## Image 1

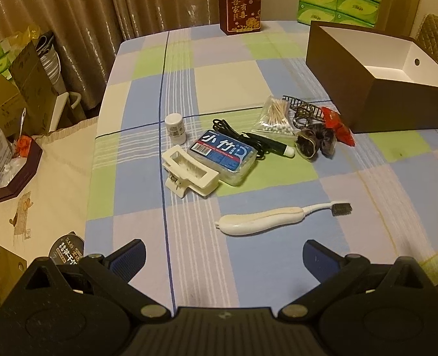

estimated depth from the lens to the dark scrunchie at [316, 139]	13 inches
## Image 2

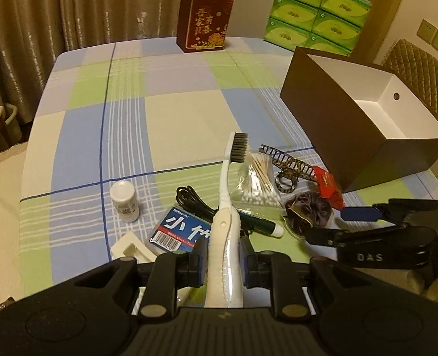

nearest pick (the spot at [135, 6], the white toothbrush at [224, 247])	the white toothbrush at [224, 247]
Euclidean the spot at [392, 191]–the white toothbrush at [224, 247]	15 inches
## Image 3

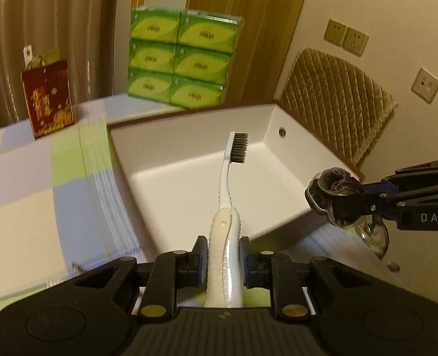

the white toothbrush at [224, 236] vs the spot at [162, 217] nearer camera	the white toothbrush at [224, 236]
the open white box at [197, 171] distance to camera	18 inches
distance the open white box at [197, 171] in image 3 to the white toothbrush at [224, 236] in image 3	12 inches
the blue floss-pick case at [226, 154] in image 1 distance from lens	13 inches
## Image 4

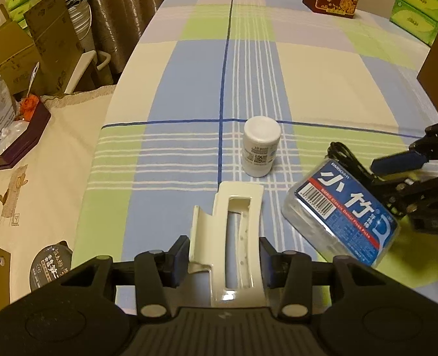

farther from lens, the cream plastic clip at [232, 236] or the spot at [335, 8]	the spot at [335, 8]
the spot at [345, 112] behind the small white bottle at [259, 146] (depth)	3 inches
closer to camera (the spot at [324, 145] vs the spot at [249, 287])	the spot at [249, 287]
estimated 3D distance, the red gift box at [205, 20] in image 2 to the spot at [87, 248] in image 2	20 inches
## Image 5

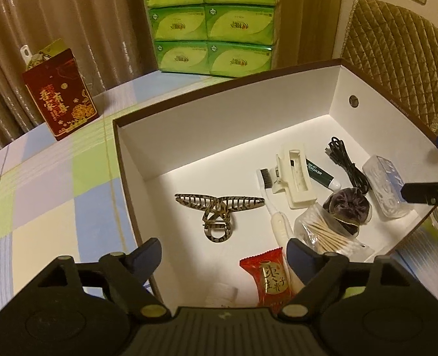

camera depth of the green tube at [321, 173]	12 inches
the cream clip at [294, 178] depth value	11 inches
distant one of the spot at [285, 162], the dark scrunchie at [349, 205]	the spot at [285, 162]
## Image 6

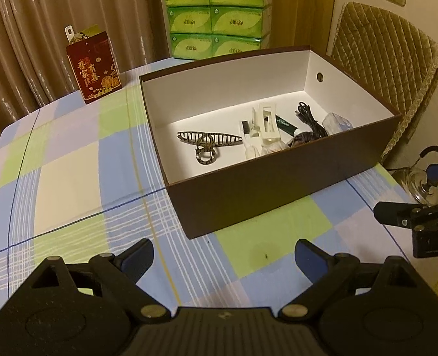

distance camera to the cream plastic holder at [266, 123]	15 inches
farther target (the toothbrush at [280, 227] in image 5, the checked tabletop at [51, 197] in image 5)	the checked tabletop
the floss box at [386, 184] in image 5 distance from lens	10 inches
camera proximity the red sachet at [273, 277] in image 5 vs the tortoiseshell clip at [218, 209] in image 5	the red sachet
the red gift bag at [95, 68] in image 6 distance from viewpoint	19 inches
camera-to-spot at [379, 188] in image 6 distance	13 inches
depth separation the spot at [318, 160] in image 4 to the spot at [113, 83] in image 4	47 inches
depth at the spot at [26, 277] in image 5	10 inches
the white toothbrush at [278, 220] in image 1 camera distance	11 inches
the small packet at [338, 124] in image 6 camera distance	14 inches
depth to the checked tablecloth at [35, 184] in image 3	14 inches
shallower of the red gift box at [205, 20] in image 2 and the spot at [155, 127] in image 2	the spot at [155, 127] in image 2
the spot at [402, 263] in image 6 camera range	3 inches
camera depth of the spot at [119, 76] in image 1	20 inches
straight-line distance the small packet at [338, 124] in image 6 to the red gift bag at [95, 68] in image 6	21 inches
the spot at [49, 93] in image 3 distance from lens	15 inches
